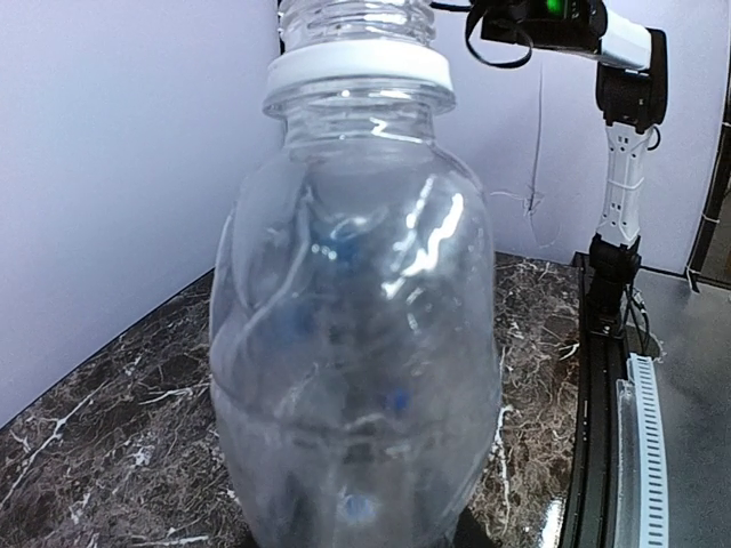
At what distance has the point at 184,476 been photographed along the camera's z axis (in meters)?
0.373

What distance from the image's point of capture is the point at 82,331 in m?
0.553

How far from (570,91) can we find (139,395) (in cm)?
93.6

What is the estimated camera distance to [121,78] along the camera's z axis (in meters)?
0.520

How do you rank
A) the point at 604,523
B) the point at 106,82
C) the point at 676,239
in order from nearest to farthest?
the point at 604,523 < the point at 106,82 < the point at 676,239

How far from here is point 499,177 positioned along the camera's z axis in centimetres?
81.5

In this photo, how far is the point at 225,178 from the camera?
2.655 ft

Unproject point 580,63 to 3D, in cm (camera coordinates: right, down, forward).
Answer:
(45.1, -42.6, 61.7)

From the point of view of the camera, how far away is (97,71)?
47.5 centimetres

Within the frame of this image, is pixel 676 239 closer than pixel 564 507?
No

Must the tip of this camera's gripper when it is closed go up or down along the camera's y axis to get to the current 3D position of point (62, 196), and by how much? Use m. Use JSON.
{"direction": "up", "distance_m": 0.176}

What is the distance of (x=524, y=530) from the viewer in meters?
0.304

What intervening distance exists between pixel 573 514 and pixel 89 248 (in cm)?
76.5

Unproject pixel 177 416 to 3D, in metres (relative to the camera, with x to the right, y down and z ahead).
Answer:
(-0.231, 0.182, 0.450)

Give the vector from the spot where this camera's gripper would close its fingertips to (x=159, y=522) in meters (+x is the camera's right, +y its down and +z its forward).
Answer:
(-0.209, 0.205, 0.226)

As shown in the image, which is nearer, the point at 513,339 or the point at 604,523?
the point at 604,523

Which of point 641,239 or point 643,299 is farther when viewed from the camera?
point 641,239

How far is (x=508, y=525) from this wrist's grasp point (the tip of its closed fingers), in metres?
0.328

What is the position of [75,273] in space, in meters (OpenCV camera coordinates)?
(-0.458, -0.003, 0.529)

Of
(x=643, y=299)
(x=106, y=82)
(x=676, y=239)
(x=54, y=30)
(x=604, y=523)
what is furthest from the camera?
(x=676, y=239)

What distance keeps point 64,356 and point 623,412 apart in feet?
2.776

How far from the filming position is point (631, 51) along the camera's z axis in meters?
0.298

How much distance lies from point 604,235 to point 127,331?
806 mm

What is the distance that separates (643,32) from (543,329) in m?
0.455

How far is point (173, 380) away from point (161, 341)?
0.103 meters

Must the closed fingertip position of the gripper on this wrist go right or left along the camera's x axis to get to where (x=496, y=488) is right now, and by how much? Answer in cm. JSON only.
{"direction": "right", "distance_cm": 14.5}

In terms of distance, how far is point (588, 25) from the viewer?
20.3cm
